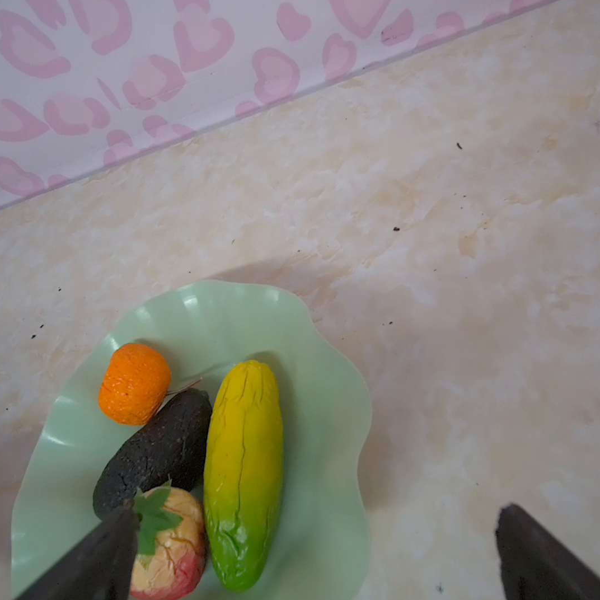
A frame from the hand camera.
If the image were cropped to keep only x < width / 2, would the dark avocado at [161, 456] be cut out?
No.
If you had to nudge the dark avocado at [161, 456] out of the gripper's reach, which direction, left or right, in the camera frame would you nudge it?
Left.
